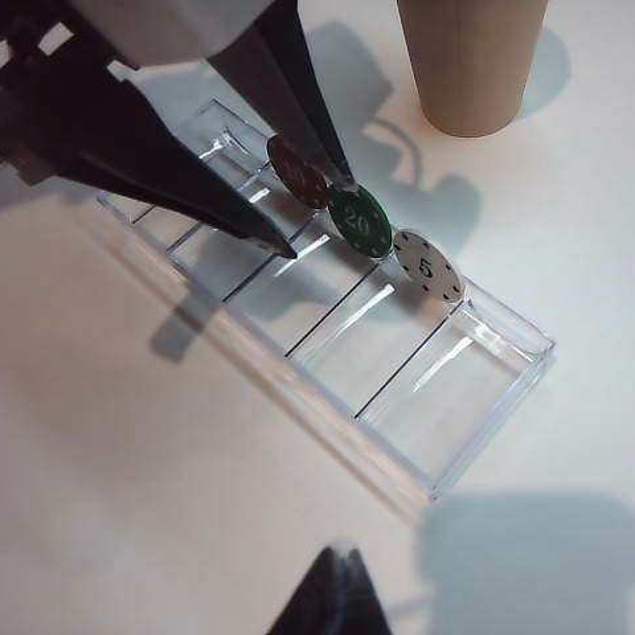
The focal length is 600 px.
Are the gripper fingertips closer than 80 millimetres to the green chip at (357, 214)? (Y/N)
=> N
